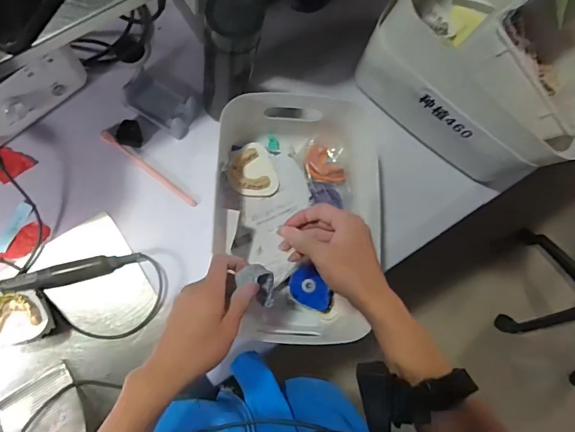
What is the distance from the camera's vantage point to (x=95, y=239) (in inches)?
22.96

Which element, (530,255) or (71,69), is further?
(530,255)

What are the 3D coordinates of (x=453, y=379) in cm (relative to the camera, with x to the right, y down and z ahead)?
(14.9, 15.0, 40.9)

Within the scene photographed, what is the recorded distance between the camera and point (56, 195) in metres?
0.577

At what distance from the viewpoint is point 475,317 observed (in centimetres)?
170.8

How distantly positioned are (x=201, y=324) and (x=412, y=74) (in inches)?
16.29

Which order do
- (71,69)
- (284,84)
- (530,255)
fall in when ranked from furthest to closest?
(530,255) > (284,84) > (71,69)

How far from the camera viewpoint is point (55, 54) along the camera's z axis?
1.731ft

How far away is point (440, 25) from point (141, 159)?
1.549 ft

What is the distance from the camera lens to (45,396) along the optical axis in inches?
20.39

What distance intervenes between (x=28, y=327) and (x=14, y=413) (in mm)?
121

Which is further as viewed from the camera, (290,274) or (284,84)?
(284,84)

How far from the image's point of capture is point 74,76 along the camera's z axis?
0.572m

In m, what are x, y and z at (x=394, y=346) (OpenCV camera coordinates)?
(0.101, 0.126, 0.423)

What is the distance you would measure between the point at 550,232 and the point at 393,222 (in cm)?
124.4

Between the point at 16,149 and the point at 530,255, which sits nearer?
the point at 16,149

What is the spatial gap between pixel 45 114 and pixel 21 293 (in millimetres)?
257

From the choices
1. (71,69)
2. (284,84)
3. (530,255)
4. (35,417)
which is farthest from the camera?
(530,255)

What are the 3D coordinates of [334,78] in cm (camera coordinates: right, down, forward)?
(6.9, -21.6, 68.8)

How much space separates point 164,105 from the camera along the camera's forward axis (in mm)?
628

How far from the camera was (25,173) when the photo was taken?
567mm

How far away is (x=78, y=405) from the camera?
1.705 ft

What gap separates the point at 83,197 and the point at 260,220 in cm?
26.0
